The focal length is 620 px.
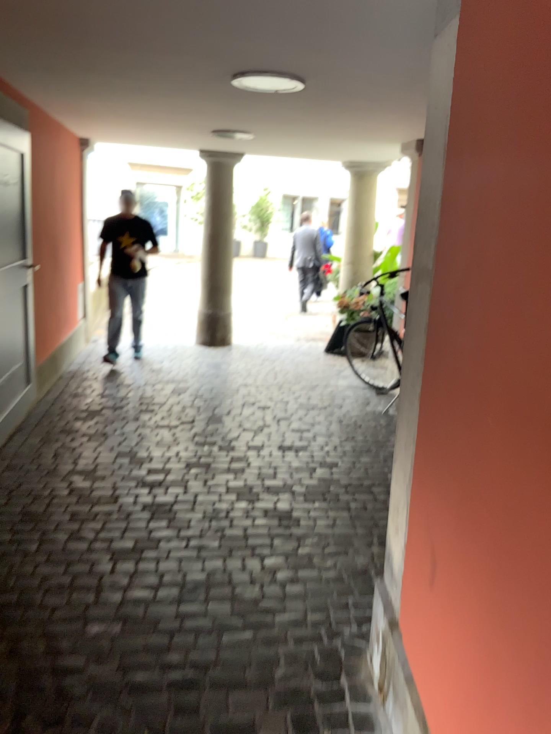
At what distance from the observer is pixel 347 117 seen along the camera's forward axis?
3.93 meters

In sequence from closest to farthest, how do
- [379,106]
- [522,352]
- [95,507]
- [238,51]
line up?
[522,352] < [238,51] < [95,507] < [379,106]

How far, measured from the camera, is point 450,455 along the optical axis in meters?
1.29

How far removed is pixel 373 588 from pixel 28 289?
2.94 metres

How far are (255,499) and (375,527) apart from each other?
64 centimetres

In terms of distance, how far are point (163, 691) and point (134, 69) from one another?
8.93 ft

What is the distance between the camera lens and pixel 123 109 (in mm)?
4270

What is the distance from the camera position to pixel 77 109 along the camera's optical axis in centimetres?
441

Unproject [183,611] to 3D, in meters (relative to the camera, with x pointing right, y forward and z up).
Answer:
(-0.32, 2.19, -0.90)

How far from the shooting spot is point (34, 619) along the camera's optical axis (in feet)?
6.87

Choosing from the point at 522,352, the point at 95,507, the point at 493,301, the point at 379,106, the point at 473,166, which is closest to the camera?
the point at 522,352

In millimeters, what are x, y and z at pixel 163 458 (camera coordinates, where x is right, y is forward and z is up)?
(-651, 3615, -587)

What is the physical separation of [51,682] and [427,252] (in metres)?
1.63

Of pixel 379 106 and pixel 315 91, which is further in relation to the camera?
pixel 379 106

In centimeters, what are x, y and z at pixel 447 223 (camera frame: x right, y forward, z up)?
(39, 137, 30)

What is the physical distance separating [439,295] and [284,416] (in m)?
3.17

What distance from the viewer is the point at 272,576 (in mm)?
2463

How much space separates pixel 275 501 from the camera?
3.14m

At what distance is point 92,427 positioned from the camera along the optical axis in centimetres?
407

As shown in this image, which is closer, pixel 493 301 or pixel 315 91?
pixel 493 301

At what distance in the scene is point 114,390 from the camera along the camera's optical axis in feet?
16.0

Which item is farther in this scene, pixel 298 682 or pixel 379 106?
pixel 379 106

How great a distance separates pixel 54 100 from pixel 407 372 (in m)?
3.46
